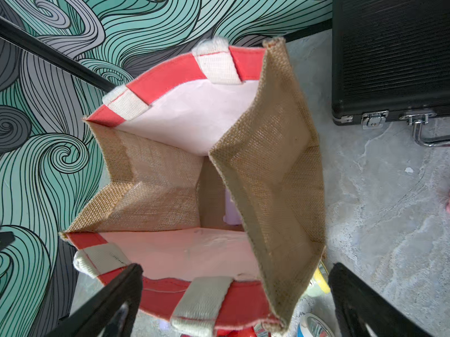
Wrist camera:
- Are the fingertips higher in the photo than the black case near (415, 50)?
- no
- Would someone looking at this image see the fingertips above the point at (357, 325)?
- yes
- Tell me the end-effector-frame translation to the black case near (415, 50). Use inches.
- right: 8.9 inches; up: 4.1 inches; forward: 8.2 inches
